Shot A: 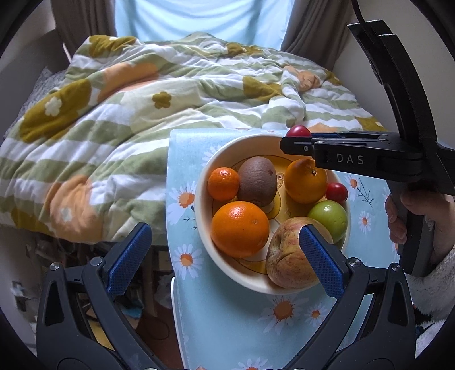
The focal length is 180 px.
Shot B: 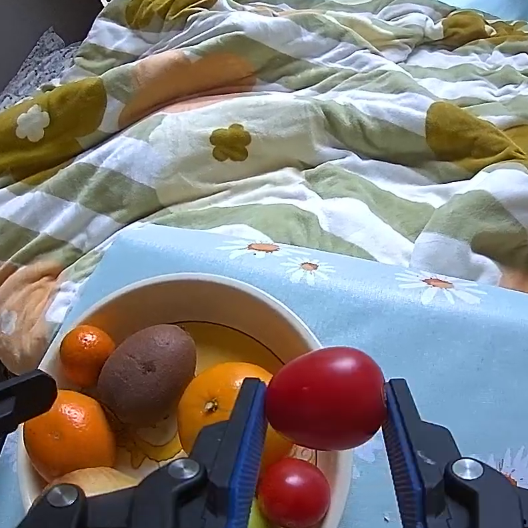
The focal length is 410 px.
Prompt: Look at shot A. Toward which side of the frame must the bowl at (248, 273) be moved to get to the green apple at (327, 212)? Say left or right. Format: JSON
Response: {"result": "right"}

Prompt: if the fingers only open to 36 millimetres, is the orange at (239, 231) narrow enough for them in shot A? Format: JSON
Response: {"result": false}

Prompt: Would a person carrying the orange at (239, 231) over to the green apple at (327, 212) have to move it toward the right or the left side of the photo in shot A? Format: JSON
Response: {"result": "right"}

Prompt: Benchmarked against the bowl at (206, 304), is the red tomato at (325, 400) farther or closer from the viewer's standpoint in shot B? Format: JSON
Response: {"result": "closer"}

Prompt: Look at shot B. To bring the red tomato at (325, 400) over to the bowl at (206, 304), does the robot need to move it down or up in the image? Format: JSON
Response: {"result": "up"}

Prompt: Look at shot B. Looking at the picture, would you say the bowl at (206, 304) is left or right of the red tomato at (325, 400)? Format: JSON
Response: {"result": "left"}

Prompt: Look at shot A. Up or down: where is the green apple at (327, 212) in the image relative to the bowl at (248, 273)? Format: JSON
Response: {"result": "up"}

